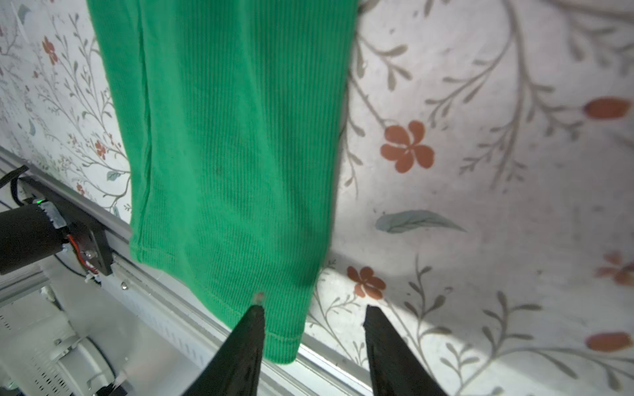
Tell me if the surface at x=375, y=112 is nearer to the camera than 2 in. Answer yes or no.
No

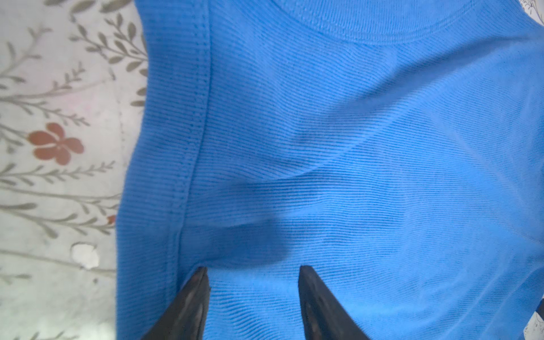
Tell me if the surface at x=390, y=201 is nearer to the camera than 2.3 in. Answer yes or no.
No

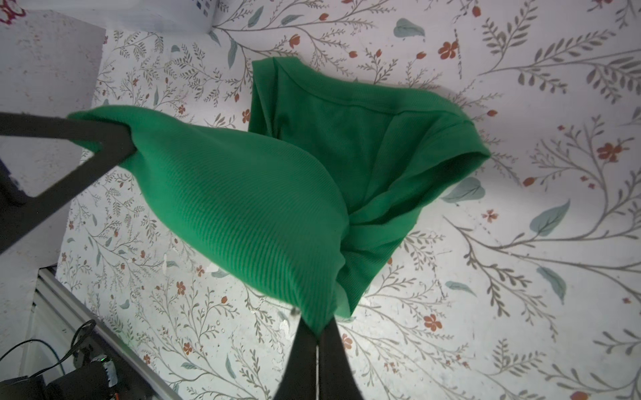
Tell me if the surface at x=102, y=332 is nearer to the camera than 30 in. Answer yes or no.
Yes

